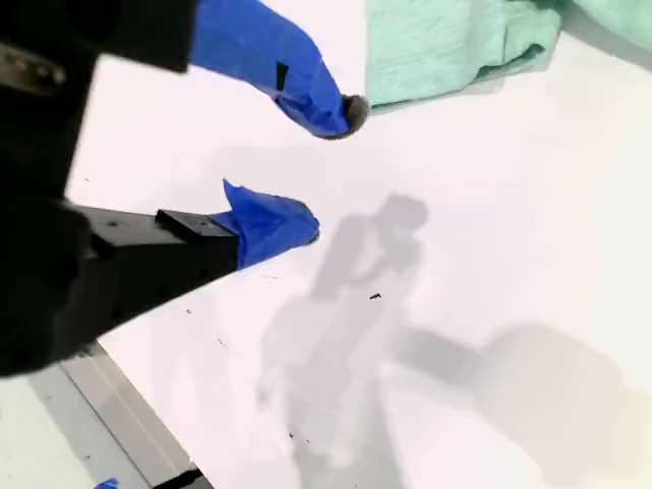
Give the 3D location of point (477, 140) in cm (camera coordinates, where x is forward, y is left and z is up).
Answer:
(11.2, -4.2, 3.1)

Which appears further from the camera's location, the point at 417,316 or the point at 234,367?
the point at 234,367

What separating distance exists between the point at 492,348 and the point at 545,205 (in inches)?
1.59

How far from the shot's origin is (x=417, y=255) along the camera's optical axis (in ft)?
0.401

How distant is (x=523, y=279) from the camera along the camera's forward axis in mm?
104

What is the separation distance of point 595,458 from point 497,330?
35 millimetres

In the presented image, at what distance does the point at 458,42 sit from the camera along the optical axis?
11.0cm

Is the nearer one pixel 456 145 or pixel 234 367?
pixel 456 145

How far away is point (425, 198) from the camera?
121 mm

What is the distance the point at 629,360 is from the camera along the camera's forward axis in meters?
0.090

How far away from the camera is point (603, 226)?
94 mm

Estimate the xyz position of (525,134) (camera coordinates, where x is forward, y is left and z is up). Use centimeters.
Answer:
(10.5, -5.2, 3.0)

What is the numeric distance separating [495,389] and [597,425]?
0.023 m

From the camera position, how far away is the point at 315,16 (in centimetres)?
14.7

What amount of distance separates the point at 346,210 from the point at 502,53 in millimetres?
64

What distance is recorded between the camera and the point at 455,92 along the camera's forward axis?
0.116 metres

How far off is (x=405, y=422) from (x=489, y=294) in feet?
0.155

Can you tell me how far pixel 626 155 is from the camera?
0.302ft

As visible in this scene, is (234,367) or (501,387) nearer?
(501,387)

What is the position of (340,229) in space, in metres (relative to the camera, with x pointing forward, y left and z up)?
(0.139, -0.004, 0.007)

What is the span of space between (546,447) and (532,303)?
0.036m
